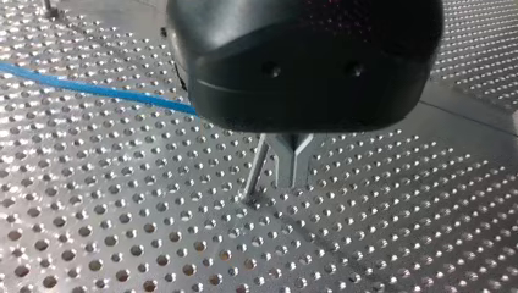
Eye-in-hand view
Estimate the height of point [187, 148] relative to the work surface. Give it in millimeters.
0 mm
